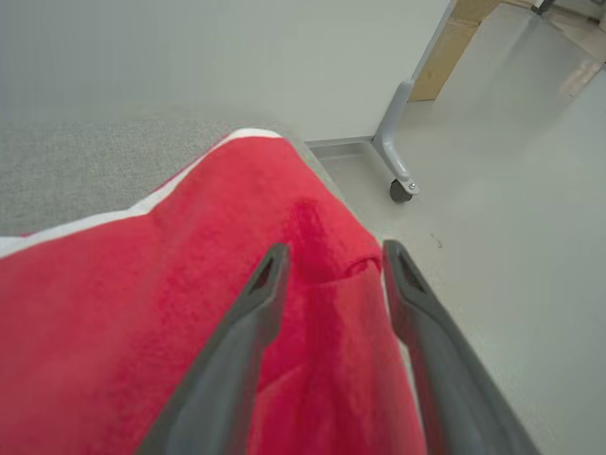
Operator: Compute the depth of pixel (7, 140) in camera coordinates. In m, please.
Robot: 0.214
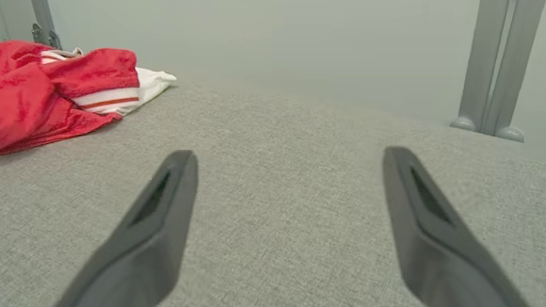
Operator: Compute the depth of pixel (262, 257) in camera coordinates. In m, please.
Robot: 0.276
